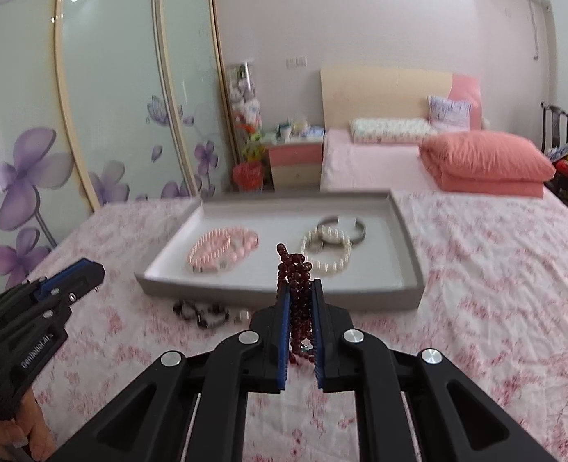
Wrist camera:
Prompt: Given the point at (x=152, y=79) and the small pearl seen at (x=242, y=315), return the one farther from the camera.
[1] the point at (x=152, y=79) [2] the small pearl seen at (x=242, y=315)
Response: 1

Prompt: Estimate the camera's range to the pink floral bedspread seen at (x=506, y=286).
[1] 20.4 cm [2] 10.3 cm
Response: 1

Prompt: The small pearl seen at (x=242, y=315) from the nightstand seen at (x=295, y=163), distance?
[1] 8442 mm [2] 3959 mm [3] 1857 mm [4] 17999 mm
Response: 3

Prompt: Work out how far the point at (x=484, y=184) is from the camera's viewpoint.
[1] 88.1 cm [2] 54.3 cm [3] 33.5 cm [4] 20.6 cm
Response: 1

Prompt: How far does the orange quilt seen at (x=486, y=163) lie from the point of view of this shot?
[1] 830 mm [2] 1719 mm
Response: 1

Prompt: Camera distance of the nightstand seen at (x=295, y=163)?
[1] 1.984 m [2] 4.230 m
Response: 1

